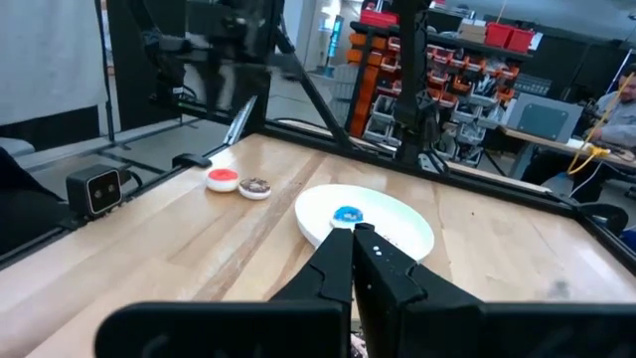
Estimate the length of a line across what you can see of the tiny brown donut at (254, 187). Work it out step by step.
Physical span ≈ 4.9 cm
Opposite edges: (238, 189), (270, 189)
Span in the image = 270 - 238 = 32 px
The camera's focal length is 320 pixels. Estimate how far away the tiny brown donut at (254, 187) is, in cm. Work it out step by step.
Distance = focal length * physical span / span in the image = 320 * 4.9 / 32 = 49.0 cm
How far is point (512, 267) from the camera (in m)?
0.452
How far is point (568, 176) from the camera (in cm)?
222.3
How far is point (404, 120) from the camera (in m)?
0.672
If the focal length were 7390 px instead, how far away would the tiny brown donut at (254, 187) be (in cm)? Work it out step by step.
Distance = focal length * physical span / span in the image = 7390 * 4.9 / 32 = 1131.6 cm
